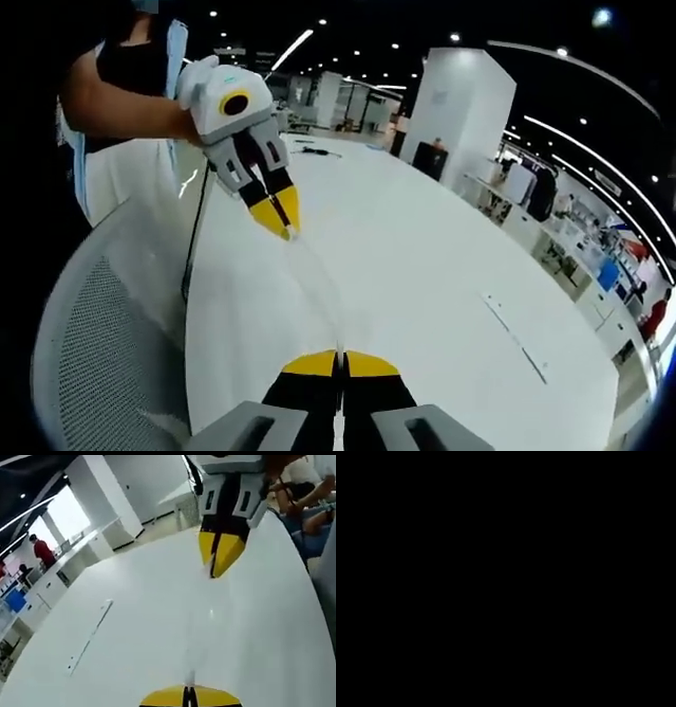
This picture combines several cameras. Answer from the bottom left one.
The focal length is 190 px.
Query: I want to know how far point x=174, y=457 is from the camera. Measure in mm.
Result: 4149 millimeters.
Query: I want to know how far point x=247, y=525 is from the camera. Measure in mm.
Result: 188 millimeters.
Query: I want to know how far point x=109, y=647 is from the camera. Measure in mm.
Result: 447 millimeters.
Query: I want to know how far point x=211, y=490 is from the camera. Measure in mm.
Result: 213 millimeters.
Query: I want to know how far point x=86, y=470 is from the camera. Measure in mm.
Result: 3786 millimeters.
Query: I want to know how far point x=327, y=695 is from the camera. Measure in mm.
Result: 145 millimeters.
